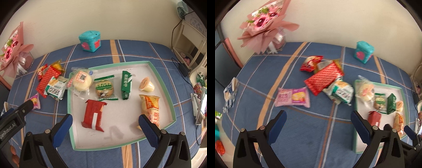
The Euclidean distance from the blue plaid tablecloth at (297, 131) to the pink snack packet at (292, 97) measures 100 millimeters.
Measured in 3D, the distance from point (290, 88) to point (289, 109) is 75 millimeters.
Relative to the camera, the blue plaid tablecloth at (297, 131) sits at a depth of 197 millimeters.
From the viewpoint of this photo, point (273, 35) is 229 millimeters away.
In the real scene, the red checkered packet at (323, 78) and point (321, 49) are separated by 213 millimeters, point to point.
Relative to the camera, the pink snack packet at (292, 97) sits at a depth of 215 millimeters.
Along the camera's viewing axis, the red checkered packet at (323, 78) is 247 millimeters out.
